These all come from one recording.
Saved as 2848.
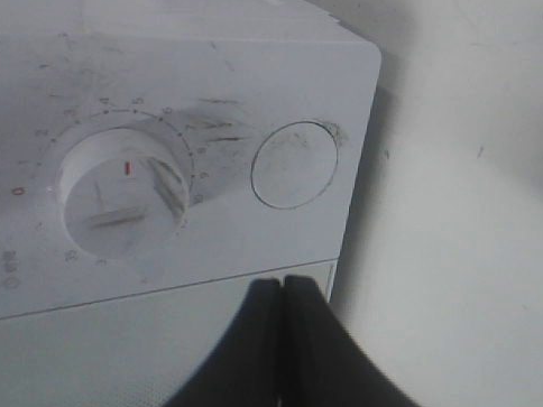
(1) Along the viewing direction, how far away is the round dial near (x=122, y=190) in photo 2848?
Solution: 161 millimeters
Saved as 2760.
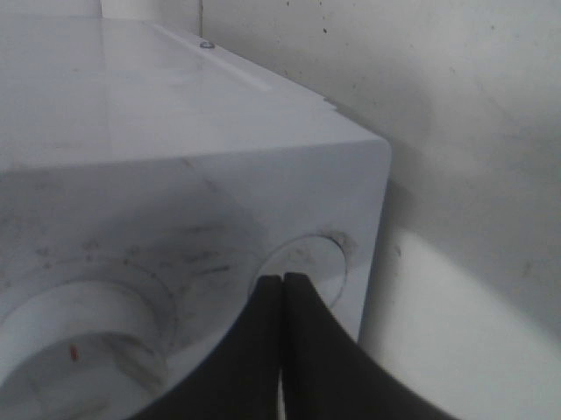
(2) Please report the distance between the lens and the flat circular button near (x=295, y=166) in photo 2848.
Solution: 204 millimeters
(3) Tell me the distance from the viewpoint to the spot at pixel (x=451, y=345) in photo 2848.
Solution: 206 millimeters
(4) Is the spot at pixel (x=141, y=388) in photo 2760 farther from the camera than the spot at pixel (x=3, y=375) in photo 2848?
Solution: nope
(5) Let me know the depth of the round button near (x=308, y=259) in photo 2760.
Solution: 134 millimeters
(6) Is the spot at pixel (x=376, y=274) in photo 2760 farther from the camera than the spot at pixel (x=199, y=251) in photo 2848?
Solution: nope
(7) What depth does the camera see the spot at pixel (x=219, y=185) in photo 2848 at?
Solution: 194 millimeters
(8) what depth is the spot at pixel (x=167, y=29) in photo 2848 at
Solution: 170 millimeters
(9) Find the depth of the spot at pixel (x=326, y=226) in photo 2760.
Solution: 132 millimeters
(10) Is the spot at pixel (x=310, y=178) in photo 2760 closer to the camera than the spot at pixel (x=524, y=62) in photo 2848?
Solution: yep
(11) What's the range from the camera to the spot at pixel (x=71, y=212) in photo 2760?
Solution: 96 millimeters
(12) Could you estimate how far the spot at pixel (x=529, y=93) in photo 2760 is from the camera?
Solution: 112 millimeters
